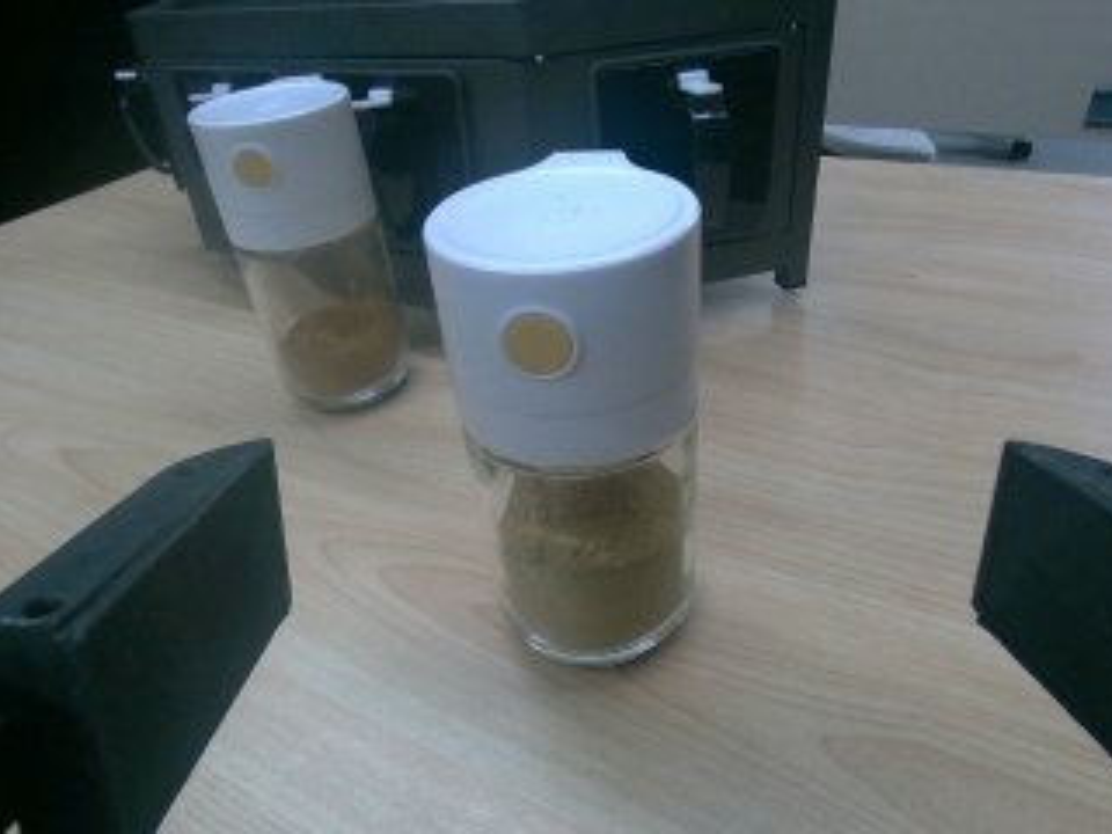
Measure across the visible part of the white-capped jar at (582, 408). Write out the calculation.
True size ≈ 5.6 cm
Edge pixels: (460, 408), (696, 408)
Apparent size = 696 - 460 = 236 px
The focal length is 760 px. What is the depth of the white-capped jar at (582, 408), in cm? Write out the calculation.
Depth = focal length · true size / apparent size = 760 · 5.6 / 236 = 18.0 cm
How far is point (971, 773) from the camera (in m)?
0.193
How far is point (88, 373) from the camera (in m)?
0.409
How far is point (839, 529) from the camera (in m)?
0.267
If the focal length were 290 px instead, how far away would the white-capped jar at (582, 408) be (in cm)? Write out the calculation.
Depth = focal length · true size / apparent size = 290 · 5.6 / 236 = 6.9 cm
